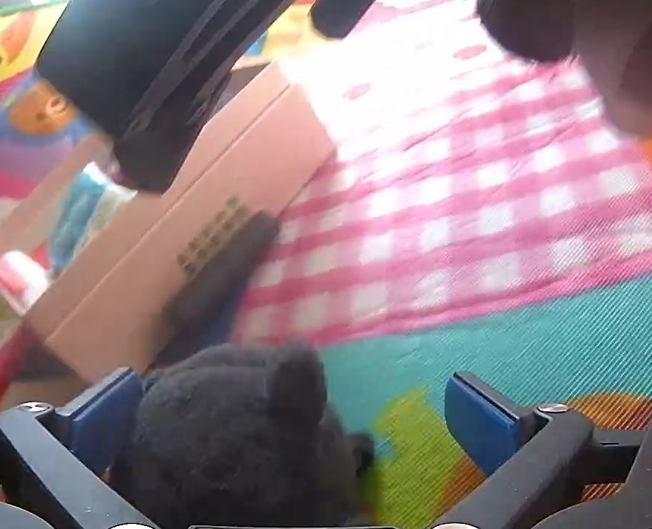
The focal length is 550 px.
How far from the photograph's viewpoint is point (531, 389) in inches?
6.39

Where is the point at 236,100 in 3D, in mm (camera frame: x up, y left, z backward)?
(87, 47, -282)

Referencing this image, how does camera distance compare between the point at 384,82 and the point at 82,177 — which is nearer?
the point at 82,177

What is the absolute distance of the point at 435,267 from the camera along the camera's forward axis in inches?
8.75

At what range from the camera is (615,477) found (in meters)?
0.086

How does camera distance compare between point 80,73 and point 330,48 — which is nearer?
point 80,73

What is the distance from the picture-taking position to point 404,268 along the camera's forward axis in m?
0.232

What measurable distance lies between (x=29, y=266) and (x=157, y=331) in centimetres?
13.5

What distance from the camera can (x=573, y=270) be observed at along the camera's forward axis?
18.4 centimetres

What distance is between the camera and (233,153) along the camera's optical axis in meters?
0.283

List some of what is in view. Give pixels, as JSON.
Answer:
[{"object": "black plush toy", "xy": [240, 444]}]

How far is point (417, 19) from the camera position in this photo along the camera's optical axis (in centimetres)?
45.7

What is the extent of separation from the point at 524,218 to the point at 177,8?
0.592 ft

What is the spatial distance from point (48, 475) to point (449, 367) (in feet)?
0.464

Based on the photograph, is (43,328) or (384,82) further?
(384,82)

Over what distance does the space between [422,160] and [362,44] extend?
0.232m

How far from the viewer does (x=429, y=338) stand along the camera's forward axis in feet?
0.654

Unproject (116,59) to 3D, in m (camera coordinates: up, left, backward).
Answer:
(0.029, 0.029, -0.070)
